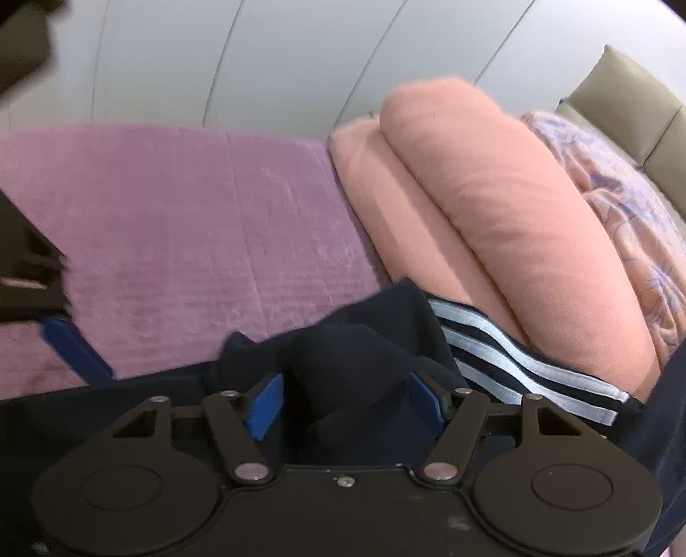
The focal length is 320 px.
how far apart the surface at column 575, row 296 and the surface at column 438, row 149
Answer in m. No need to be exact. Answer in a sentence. The surface at column 575, row 296 and the surface at column 438, row 149 are 0.16 meters apart.
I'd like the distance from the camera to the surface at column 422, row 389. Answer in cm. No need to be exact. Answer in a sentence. In this image, the depth of the surface at column 422, row 389 is roughly 11 centimeters.
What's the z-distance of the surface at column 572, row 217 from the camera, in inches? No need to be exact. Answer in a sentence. The surface at column 572, row 217 sits 8 inches from the camera.
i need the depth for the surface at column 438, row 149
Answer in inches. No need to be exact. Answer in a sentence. The z-distance from the camera to the surface at column 438, row 149 is 10 inches.
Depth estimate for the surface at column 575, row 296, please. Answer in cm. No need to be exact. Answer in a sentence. From the viewpoint of this photo, the surface at column 575, row 296 is 18 centimeters away.
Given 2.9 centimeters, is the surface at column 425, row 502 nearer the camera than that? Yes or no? No.
